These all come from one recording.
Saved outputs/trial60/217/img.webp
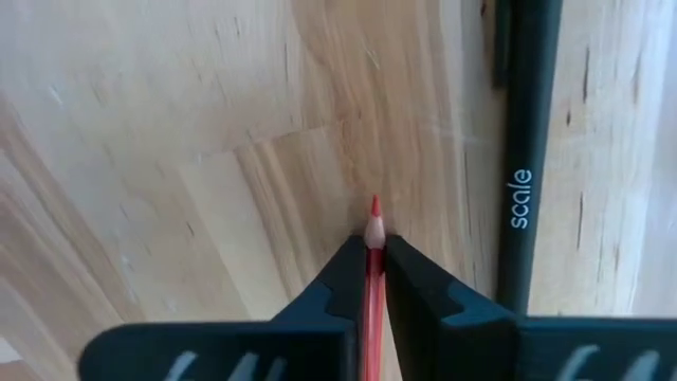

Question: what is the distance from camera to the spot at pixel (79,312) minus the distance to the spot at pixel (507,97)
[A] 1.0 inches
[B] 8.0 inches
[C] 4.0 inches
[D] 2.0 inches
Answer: [A]

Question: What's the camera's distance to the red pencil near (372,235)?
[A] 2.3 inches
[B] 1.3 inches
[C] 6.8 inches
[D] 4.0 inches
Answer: [D]

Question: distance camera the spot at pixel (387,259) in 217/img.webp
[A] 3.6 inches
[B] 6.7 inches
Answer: [A]

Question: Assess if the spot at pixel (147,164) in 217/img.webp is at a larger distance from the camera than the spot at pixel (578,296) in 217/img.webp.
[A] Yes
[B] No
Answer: [B]

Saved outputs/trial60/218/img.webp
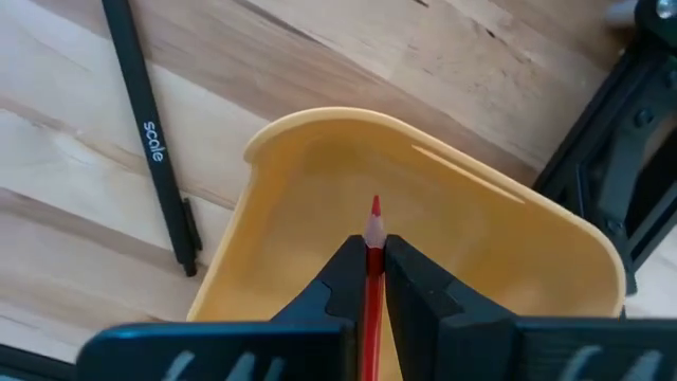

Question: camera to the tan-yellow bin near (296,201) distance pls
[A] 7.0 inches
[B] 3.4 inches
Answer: [A]

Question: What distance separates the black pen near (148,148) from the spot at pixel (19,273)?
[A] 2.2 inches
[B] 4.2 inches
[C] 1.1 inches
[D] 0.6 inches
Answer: [B]

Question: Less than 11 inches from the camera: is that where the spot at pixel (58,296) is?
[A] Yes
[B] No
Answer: [A]

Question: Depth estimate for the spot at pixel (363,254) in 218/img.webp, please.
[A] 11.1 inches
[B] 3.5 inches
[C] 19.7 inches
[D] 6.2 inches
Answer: [B]

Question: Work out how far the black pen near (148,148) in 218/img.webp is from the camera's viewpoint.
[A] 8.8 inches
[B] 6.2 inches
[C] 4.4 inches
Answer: [B]

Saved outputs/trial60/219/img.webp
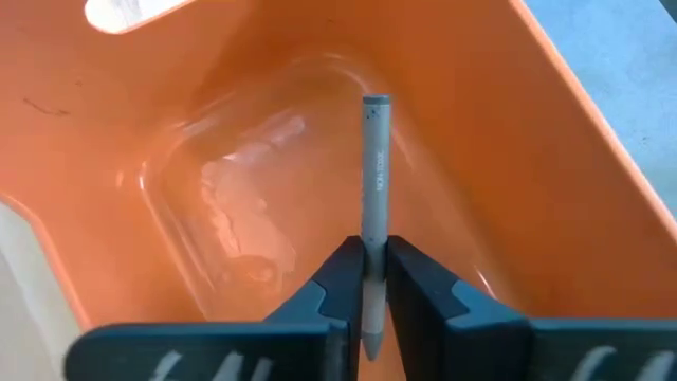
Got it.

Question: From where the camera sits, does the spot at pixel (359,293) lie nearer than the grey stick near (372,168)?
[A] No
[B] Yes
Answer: [B]

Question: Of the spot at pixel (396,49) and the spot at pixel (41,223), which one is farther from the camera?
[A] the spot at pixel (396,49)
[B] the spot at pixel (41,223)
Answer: [A]

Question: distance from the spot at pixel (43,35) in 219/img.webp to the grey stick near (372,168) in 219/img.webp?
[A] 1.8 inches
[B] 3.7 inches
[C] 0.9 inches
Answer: [B]

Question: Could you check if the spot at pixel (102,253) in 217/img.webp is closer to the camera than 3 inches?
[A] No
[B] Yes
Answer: [A]

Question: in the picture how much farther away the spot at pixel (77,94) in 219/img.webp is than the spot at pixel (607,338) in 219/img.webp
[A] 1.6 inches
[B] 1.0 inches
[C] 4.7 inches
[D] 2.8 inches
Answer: [D]

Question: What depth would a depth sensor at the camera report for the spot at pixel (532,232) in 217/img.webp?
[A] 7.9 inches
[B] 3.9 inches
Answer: [B]

